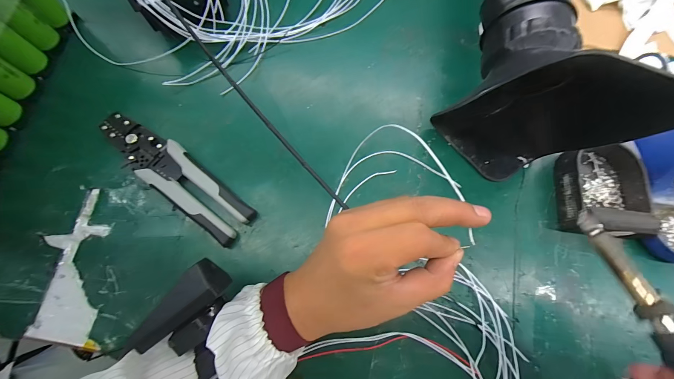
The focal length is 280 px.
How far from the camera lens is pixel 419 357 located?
27.1 cm

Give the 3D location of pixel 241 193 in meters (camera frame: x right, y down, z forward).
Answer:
(-0.104, 0.005, 0.308)

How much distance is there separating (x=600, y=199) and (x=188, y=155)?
1.488 feet

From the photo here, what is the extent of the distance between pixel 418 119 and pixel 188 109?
0.276m

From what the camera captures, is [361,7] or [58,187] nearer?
[58,187]

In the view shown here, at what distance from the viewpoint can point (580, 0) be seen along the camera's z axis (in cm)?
38.0

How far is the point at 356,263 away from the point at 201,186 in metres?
0.215

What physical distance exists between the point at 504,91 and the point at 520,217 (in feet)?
0.446

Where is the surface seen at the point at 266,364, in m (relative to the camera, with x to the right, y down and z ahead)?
(-0.048, 0.121, 0.195)

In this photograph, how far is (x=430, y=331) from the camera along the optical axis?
0.275 m

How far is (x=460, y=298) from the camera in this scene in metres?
0.284

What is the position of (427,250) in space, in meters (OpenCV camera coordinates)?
(0.054, 0.036, 0.169)

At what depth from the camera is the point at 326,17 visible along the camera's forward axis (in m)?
0.374

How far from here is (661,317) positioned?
0.533 feet

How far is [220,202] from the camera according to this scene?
0.295 meters

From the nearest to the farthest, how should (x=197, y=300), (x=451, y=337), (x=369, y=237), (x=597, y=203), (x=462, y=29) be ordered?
(x=369, y=237) < (x=197, y=300) < (x=451, y=337) < (x=597, y=203) < (x=462, y=29)

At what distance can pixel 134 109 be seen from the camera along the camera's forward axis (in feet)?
1.102

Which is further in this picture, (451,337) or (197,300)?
(451,337)

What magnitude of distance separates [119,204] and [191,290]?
17.3 cm

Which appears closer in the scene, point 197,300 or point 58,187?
point 197,300

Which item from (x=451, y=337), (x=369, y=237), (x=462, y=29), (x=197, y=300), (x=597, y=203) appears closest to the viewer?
(x=369, y=237)

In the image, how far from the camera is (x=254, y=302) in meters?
0.212

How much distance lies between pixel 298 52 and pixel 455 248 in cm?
30.1
